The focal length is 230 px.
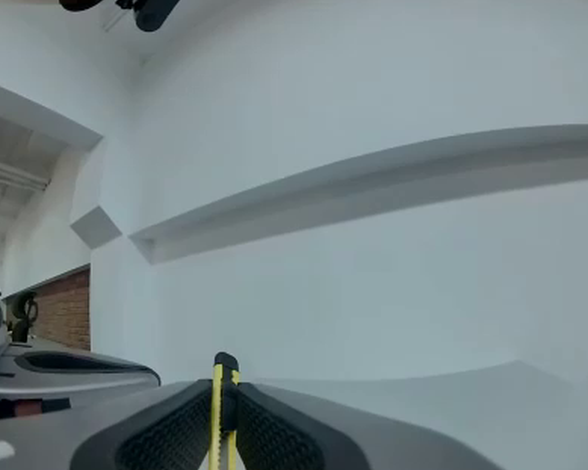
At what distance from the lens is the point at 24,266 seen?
1.639 meters

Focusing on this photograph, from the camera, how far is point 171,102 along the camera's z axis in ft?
3.762

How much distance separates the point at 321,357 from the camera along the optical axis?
2.499 ft

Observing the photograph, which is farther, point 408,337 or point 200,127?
point 200,127

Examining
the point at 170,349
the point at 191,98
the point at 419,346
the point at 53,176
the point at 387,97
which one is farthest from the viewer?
the point at 53,176

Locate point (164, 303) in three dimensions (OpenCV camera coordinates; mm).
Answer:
(-655, 340, 997)

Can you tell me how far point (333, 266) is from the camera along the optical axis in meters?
0.836

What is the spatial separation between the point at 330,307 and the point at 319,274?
0.126 meters

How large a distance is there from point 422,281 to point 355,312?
0.245m

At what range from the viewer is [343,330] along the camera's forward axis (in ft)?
2.519

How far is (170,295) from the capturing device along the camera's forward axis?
3.267 ft

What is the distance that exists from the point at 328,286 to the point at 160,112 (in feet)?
4.367

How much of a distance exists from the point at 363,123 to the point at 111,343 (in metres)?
1.506

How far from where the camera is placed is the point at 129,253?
99.1cm

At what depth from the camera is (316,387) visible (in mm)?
668

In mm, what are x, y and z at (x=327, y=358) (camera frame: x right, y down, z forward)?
(135, 434, 754)

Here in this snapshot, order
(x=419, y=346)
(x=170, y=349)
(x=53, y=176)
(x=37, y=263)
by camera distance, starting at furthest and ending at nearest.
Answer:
(x=53, y=176), (x=37, y=263), (x=170, y=349), (x=419, y=346)

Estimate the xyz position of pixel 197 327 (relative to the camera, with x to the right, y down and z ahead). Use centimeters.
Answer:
(-43.2, 42.0, 91.6)

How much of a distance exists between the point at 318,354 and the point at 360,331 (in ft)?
0.560

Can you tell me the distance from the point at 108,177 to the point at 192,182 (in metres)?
0.540

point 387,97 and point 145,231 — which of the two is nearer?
point 387,97

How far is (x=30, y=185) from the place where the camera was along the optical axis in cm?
166.2
